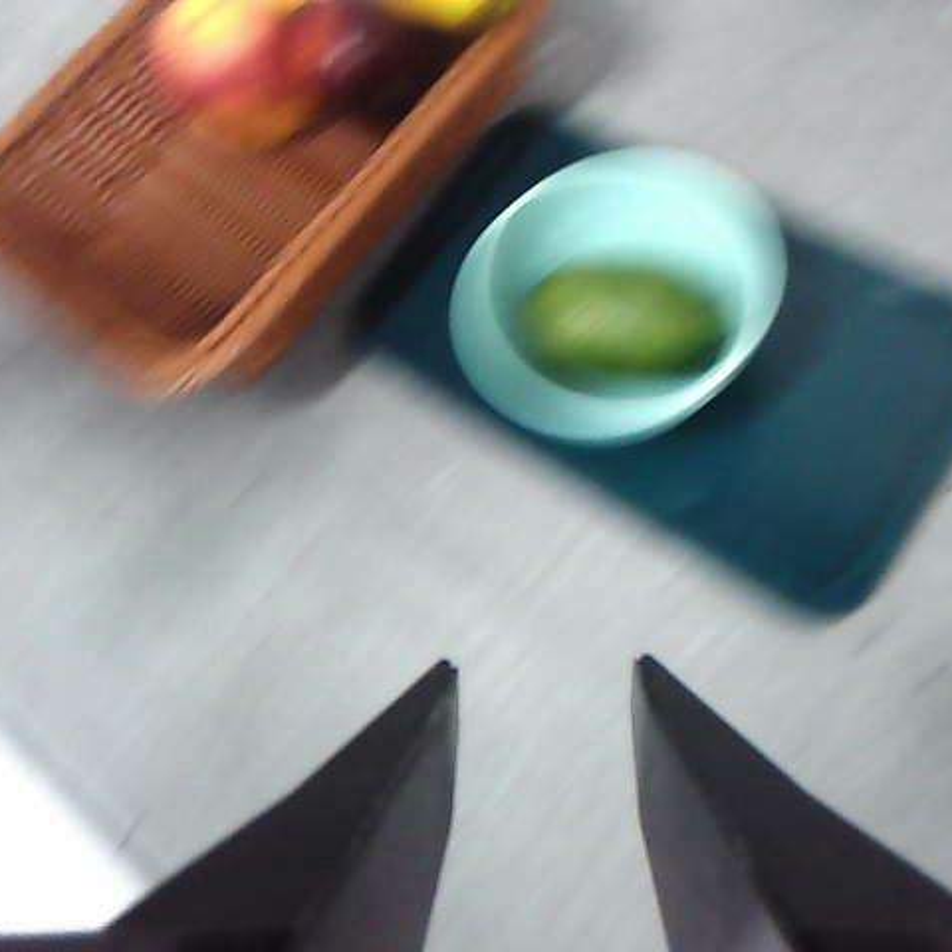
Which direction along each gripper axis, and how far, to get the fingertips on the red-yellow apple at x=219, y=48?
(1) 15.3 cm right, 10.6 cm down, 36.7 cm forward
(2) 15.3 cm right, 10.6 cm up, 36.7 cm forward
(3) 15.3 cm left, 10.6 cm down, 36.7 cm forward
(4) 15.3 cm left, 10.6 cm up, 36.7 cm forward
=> (4) 15.3 cm left, 10.6 cm up, 36.7 cm forward
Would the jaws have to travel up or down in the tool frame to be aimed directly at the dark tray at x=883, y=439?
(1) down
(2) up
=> (1) down
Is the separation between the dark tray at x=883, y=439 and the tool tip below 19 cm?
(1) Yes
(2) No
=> (2) No
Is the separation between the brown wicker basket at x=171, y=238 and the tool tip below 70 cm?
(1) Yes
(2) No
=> (1) Yes
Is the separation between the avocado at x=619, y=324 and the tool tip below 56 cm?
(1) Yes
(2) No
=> (1) Yes
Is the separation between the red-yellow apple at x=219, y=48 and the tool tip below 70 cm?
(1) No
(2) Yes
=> (2) Yes
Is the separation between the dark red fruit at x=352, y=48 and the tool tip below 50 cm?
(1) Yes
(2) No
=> (1) Yes
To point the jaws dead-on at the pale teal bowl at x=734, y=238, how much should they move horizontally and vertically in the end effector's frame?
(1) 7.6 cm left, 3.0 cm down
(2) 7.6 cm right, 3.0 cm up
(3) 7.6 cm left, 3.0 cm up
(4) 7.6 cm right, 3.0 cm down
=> (2) 7.6 cm right, 3.0 cm up
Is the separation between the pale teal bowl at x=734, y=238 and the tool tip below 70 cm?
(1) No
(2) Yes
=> (2) Yes
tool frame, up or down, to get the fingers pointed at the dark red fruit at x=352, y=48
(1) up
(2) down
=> (1) up
